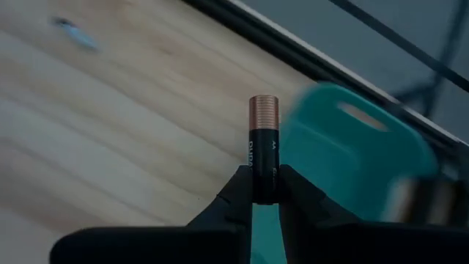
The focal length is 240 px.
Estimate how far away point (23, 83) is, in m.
0.23
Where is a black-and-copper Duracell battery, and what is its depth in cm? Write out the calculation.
Location: (262, 157)
Edge pixels: (263, 95), (263, 204)
Apparent size = 204 - 95 = 109 px
True size ~ 4.8 cm
Distance = focal length * true size / apparent size = 240 * 4.8 / 109 = 10.6 cm
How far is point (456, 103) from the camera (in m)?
1.24
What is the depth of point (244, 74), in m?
0.28
